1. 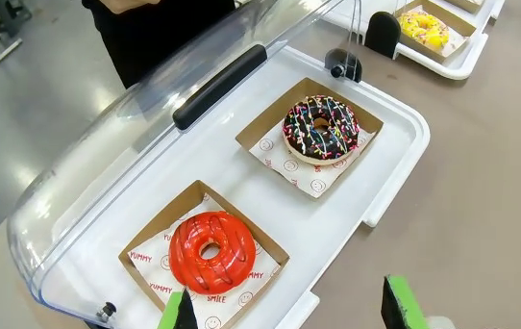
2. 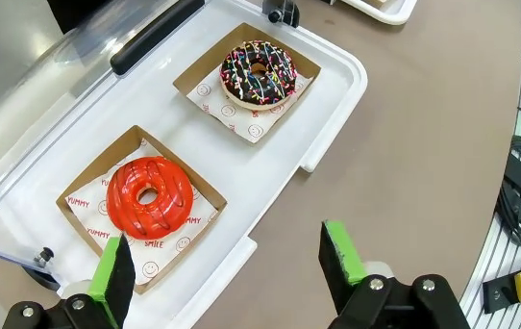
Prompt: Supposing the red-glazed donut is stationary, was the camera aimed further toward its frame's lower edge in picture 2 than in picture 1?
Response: yes

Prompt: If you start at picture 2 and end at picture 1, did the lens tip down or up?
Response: up

